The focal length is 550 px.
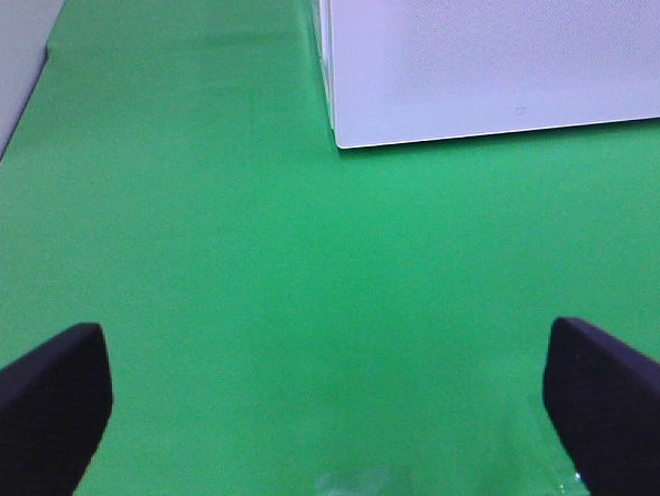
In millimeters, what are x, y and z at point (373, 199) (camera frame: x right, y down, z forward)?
(40, -45, 497)

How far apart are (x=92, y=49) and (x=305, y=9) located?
0.902ft

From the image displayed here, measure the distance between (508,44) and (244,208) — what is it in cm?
27.1

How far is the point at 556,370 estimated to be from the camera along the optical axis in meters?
0.119

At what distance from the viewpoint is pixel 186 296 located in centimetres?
44.3

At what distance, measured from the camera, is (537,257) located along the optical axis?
44.8 centimetres

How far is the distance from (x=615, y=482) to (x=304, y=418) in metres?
0.295

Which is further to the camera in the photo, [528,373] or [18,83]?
[18,83]

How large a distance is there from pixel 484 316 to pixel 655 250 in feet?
0.516

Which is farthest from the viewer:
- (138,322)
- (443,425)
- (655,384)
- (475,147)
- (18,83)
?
(18,83)

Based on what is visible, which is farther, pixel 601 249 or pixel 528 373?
pixel 601 249

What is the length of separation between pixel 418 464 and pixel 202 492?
13.6 centimetres

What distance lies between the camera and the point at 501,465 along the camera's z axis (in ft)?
1.157

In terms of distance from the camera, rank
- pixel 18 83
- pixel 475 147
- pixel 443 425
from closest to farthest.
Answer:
1. pixel 443 425
2. pixel 475 147
3. pixel 18 83

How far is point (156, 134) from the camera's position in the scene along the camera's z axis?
570 millimetres

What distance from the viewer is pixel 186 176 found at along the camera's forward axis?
529mm

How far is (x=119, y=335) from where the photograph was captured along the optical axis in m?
0.425

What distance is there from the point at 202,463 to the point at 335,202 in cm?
24.1

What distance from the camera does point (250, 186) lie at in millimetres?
515

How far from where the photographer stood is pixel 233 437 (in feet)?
1.222

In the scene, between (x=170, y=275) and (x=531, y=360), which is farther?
(x=170, y=275)

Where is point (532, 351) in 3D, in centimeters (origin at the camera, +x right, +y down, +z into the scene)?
(14.5, 7.3, 39.8)

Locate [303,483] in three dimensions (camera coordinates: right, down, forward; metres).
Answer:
(-0.017, 0.146, 0.352)
